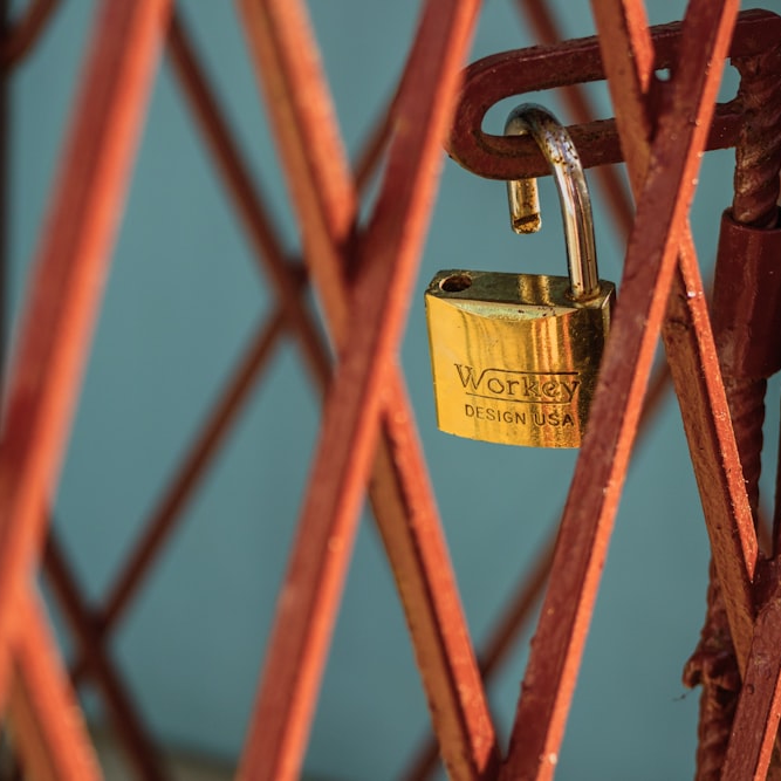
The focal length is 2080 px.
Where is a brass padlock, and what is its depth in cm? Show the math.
Pixel: (525, 320)
Edges: (499, 442), (555, 118)
Span in pixels = √((555 − 499)² + (442 − 118)²) = 329 px
True span ≈ 8.4 cm
Depth = focal length × true span / span in pixels = 2080 × 8.4 / 329 = 53.1 cm
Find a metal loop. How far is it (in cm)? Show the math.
Pixel: (567, 192)
Edges: (527, 103), (588, 297)
Span in pixels = √((588 − 527)² + (297 − 103)²) = 203 px
True span ≈ 4.8 cm
Depth = focal length × true span / span in pixels = 2080 × 4.8 / 203 = 49.2 cm
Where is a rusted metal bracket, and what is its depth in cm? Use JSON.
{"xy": [581, 72], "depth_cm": 46.0}
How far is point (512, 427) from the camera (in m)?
0.540
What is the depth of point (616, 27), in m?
0.419
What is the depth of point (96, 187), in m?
0.343
